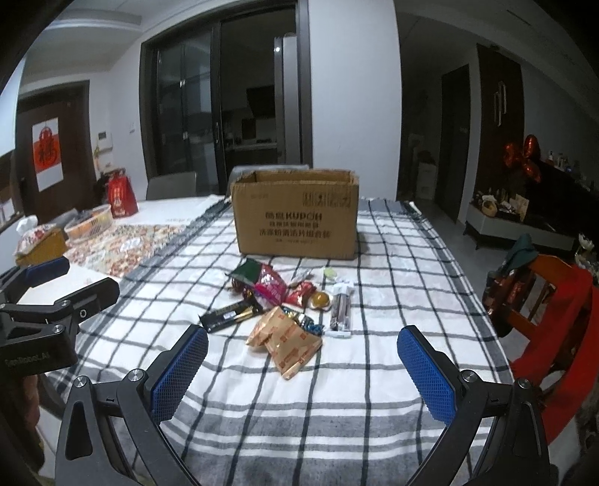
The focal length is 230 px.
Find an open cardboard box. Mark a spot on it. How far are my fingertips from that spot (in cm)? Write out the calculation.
Where the fingertips would meet: pixel (304, 321), depth ≈ 12.9 cm
Open cardboard box: pixel (296, 214), depth ≈ 40.5 cm
Ahead = object depth − fingertip depth = 40.5 − 12.9 = 27.6 cm
Right of the fingertips ≈ -1.2 cm
Down from the fingertips ≈ -11.3 cm
Distance = √(ahead² + right² + down²) = √(27.6² + (-1.2)² + (-11.3)²) = 29.8 cm
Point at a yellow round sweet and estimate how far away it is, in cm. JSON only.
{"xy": [321, 300], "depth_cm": 33.5}
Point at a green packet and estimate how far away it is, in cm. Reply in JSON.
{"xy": [245, 269], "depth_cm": 37.8}
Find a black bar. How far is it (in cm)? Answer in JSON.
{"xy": [232, 316], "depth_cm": 31.2}
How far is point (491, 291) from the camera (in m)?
0.45
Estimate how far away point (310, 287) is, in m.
0.35
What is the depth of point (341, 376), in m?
0.23
